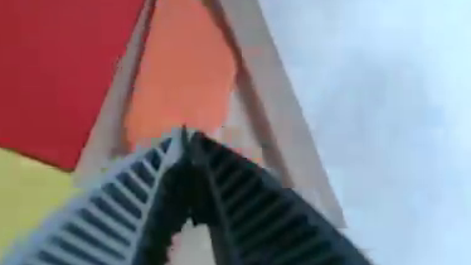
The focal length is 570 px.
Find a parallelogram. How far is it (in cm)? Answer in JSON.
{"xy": [185, 67], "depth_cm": 14.6}
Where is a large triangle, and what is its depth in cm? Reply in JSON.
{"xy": [8, 47], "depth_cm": 13.6}
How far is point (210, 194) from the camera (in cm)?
10.4
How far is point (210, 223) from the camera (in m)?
0.104
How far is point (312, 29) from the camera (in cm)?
16.0
